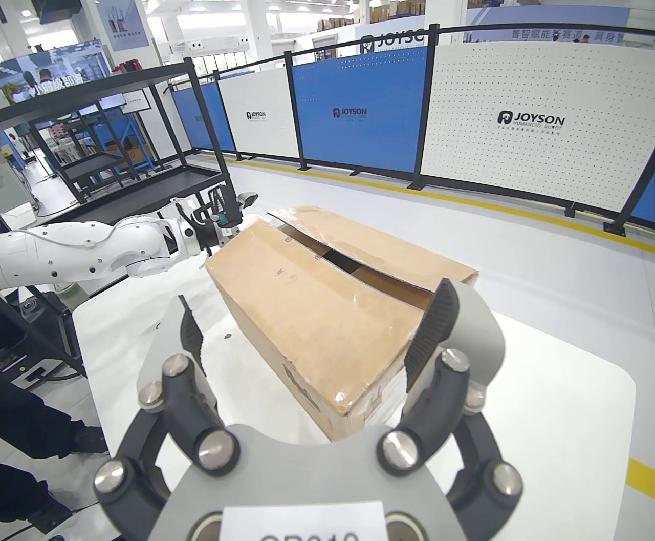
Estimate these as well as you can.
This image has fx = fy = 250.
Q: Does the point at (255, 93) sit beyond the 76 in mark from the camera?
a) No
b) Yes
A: b
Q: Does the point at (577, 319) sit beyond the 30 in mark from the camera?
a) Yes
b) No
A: a
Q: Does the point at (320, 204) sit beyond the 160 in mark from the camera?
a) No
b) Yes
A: a
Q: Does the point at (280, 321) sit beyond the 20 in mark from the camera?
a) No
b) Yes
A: a
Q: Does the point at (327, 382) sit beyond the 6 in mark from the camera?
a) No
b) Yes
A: b
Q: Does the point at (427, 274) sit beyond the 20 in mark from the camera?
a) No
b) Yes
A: a
